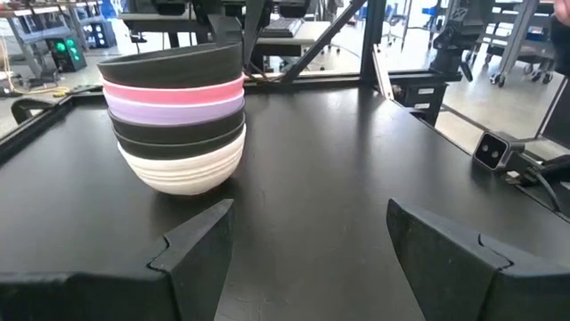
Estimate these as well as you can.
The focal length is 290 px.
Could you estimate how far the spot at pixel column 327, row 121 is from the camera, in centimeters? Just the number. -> 56
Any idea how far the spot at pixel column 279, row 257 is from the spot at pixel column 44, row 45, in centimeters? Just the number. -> 542
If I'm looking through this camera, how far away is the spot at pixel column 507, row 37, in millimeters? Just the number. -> 3831
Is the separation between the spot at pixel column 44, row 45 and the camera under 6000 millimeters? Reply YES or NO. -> YES
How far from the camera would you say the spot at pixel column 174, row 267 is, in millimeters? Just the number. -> 60
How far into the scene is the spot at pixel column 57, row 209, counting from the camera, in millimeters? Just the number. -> 343
